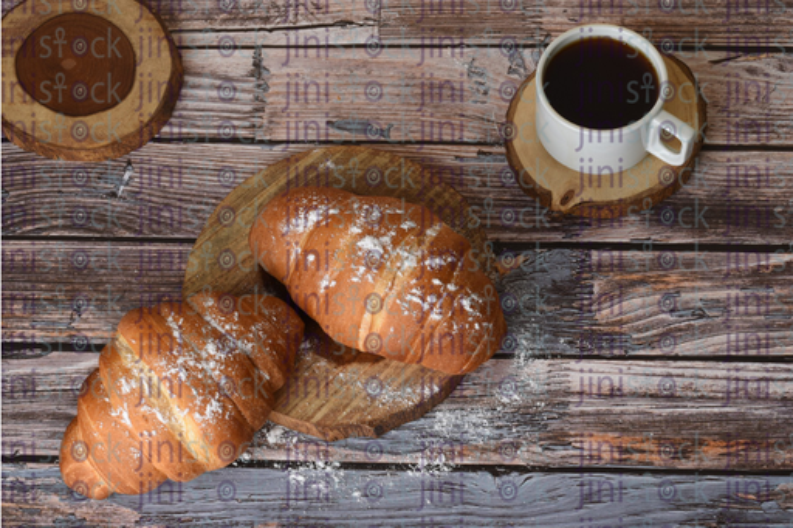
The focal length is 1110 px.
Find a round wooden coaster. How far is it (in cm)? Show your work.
Position in the image: (322, 361)
Edges: (301, 154), (363, 435)
Span in the image = √((363 − 301)² + (435 − 154)²) = 288 px
Physical span ≈ 17.2 cm
Depth = focal length × physical span / span in the image = 1110 × 17.2 / 288 = 66.3 cm
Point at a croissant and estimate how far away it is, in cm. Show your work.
Position in the image: (381, 277)
Edges: (260, 212), (499, 339)
Span in the image = √((499 − 260)² + (339 − 212)²) = 271 px
Physical span ≈ 15.1 cm
Depth = focal length × physical span / span in the image = 1110 × 15.1 / 271 = 61.8 cm
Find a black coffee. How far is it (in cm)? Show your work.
Position in the image: (601, 82)
Edges: (545, 78), (657, 89)
Span in the image = √((657 − 545)² + (89 − 78)²) = 113 px
Physical span ≈ 6.4 cm
Depth = focal length × physical span / span in the image = 1110 × 6.4 / 113 = 62.9 cm
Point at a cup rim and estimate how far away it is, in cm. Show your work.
Position in the image: (611, 28)
Edges: (535, 70), (668, 79)
Span in the image = √((668 − 535)² + (79 − 70)²) = 133 px
Physical span ≈ 7.5 cm
Depth = focal length × physical span / span in the image = 1110 × 7.5 / 133 = 62.6 cm
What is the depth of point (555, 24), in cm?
71.0
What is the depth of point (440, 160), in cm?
70.5
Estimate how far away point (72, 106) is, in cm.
68.7
